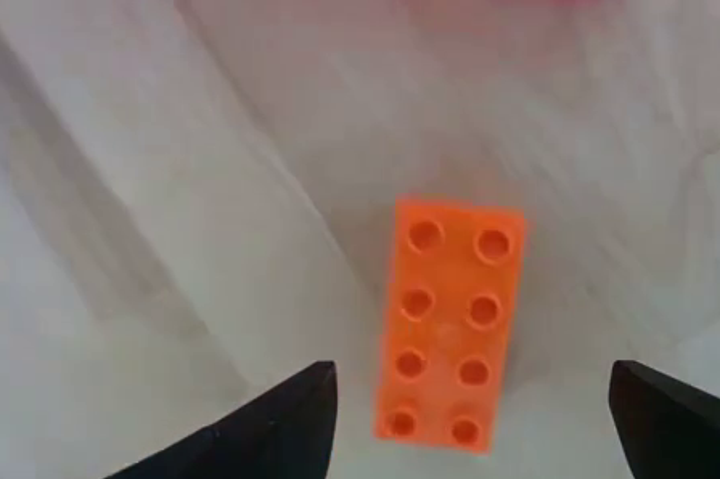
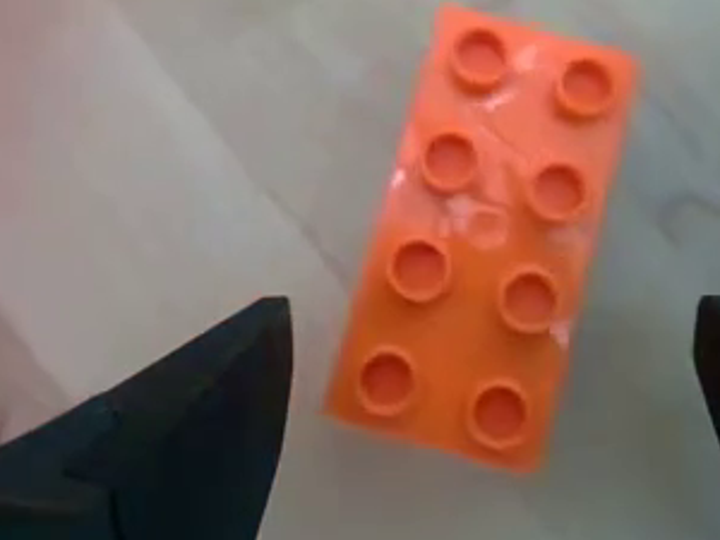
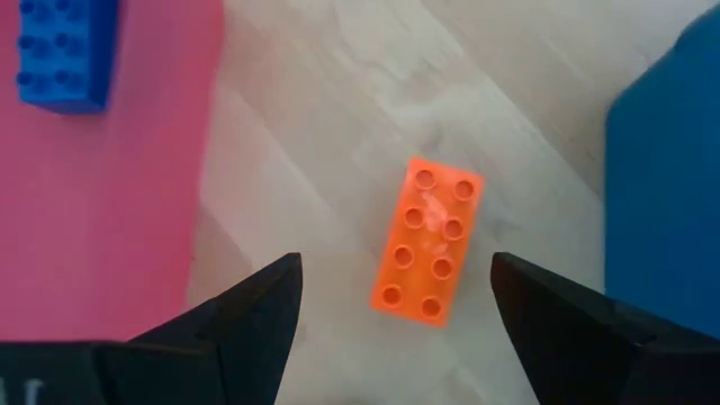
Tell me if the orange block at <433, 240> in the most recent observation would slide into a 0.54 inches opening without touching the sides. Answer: no
